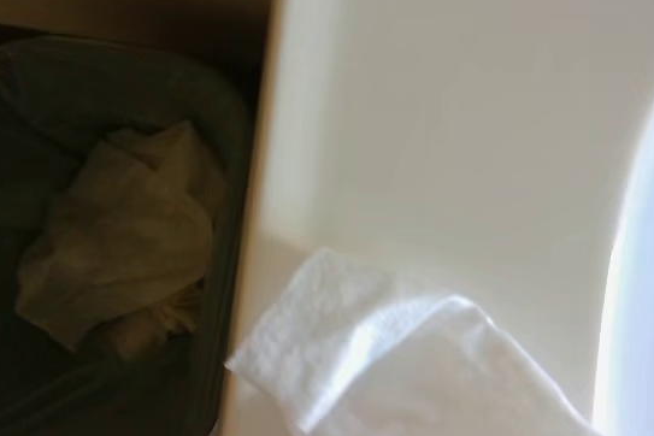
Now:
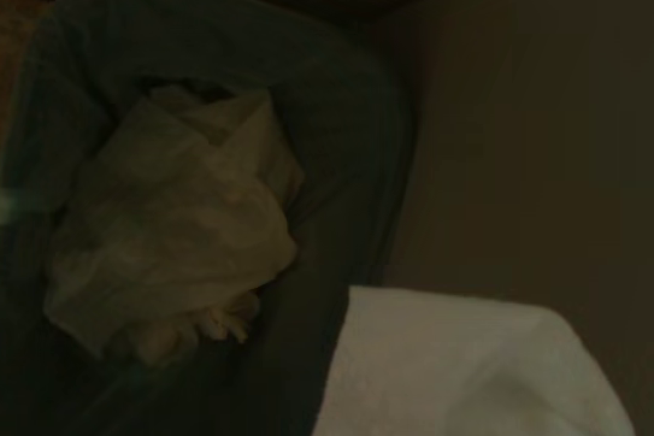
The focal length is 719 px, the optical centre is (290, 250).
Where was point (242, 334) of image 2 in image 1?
[192, 324]
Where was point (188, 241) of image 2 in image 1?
[131, 248]
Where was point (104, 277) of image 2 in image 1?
[59, 280]
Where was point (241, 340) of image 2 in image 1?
[191, 330]
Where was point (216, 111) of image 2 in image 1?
[153, 143]
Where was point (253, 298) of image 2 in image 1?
[199, 292]
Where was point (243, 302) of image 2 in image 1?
[188, 298]
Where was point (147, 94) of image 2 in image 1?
[104, 138]
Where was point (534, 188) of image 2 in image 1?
hidden
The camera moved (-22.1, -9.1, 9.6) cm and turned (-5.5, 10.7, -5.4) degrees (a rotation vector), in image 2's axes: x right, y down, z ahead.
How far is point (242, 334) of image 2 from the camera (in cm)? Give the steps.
In image 1: (192, 324)
Lens distortion: small
Corrected for the turn = (192, 324) rotated by (5.5, -10.7, 5.4) degrees = (47, 240)
Parallax in x = 47 - 242 = -195 px
Pixels from centre = 47 - 290 = -243 px
Depth = (focal length * move right - pixels from centre * move ahead) / parallax = (719 * (-22.1) - (-243) * 9.6) / (-195) = (-15889.9 - (-2332.8)) / (-195) = -13557.1 / (-195) = 69.5 cm
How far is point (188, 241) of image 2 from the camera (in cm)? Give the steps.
In image 1: (131, 248)
Lens distortion: small
Corrected for the turn = (131, 248) rotated by (5.5, -10.7, 5.4) degrees = (-15, 154)
Parallax in x = -15 - 188 = -203 px
Pixels from centre = -15 - 290 = -305 px
Depth = (focal length * move right - pixels from centre * move ahead) / parallax = (719 * (-22.1) - (-305) * 9.6) / (-203) = (-15889.9 - (-2928)) / (-203) = -12961.9 / (-203) = 63.9 cm
